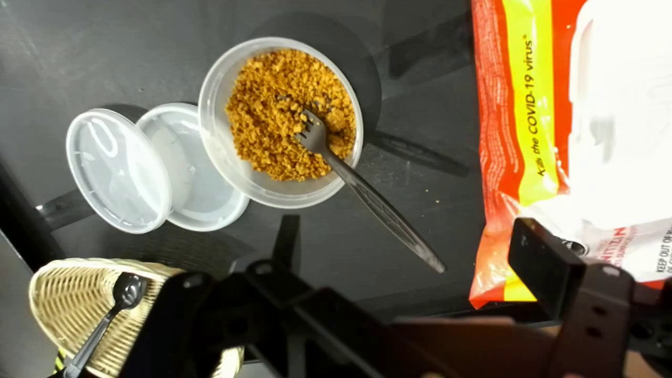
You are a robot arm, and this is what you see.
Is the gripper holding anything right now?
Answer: No, the gripper doesn't appear to be holding anything.
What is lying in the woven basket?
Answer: a dark plastic spoon
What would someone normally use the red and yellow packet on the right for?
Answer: It is normally used for wiping and sanitizing surfaces or hands.
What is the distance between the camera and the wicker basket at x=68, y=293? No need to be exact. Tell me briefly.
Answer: Maybe 413 mm.
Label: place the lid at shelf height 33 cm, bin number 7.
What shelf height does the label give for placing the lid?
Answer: The label gives a shelf height of 33 cm.
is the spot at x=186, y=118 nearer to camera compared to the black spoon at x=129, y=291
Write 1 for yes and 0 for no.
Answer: 1
